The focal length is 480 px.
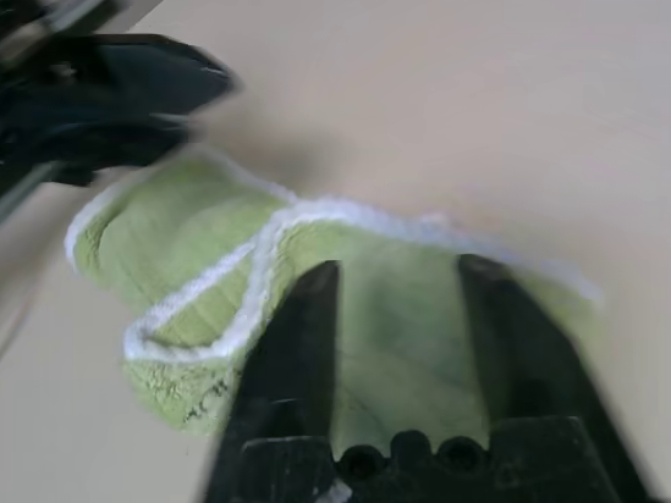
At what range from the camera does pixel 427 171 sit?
0.252 meters

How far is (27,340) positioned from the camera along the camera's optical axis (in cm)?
27.5

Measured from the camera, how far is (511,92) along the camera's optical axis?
0.268 metres

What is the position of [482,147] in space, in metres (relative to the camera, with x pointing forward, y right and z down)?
(0.251, 0.077, -0.055)

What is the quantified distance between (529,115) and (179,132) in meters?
0.178

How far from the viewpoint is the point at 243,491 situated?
0.210 feet

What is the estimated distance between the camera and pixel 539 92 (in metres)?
0.261

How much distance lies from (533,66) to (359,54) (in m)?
0.126

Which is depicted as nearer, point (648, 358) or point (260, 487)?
point (260, 487)

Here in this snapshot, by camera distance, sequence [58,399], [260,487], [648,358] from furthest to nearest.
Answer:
[58,399]
[648,358]
[260,487]

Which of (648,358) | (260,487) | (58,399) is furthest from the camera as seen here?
(58,399)

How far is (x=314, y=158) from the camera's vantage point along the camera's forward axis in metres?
0.290

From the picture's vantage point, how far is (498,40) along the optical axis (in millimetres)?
301

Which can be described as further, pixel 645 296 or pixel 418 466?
pixel 645 296

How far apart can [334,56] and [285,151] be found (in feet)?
0.340

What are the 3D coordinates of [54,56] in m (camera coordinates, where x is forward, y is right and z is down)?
(0.177, -0.105, -0.073)

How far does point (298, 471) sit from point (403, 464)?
0.048 ft

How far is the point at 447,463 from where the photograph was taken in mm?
69

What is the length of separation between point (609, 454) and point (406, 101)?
0.258 metres

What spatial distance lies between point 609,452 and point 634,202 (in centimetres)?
17.0

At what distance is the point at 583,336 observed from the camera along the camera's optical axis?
175 millimetres

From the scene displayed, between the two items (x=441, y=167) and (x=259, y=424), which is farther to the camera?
(x=441, y=167)

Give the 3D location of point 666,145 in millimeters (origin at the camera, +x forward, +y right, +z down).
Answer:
(214, 150, -48)
